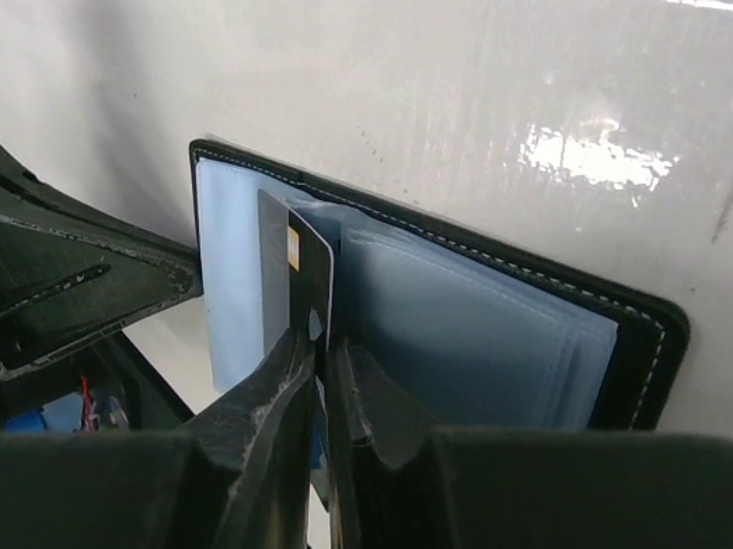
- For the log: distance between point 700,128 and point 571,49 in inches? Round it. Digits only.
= 1
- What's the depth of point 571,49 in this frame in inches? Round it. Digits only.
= 4
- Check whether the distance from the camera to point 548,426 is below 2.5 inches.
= No
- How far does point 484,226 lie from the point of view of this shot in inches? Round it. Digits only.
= 5
